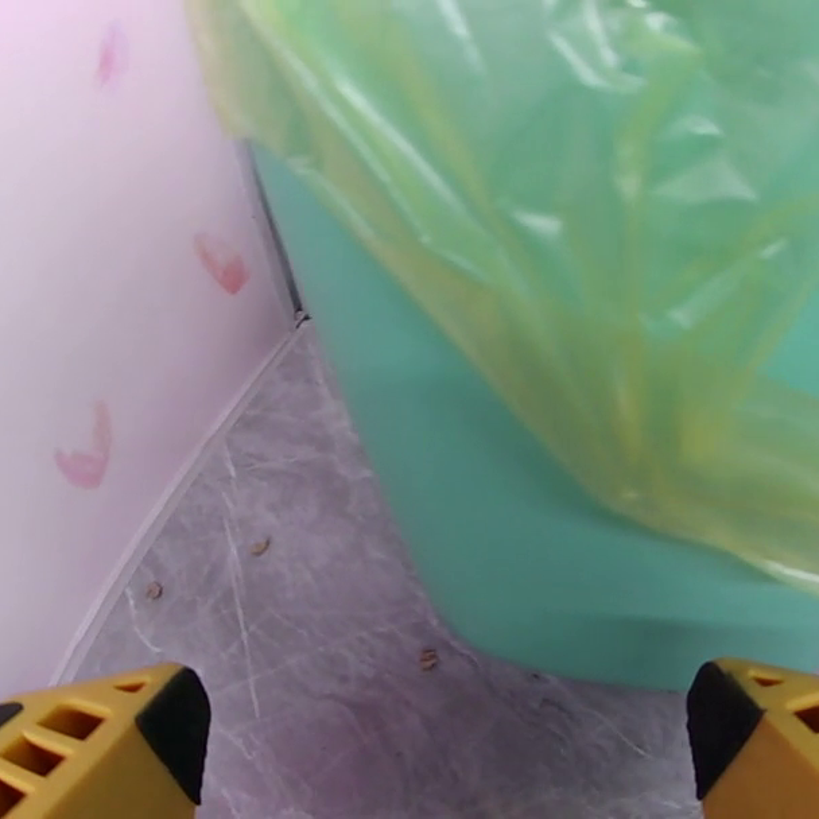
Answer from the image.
jaw alignment to the yellow-green liner near column 682, row 270: 2.4 cm right, 7.2 cm up
